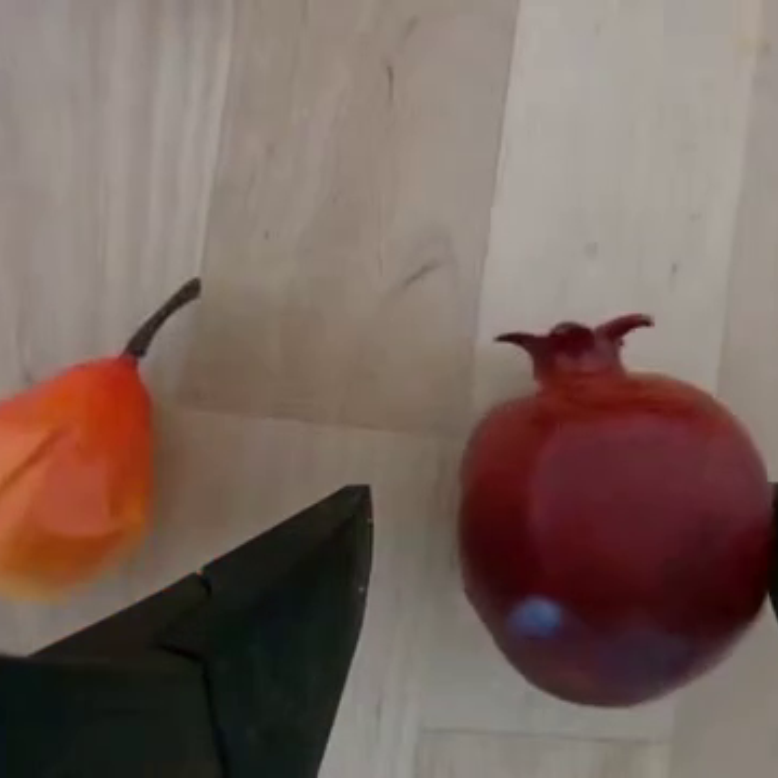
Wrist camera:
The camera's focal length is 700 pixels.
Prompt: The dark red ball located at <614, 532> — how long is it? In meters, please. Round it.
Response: About 0.06 m, I think.

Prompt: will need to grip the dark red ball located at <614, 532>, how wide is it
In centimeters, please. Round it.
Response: 4 cm, roughly.

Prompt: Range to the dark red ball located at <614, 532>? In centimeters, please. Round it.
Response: 9 cm or so.

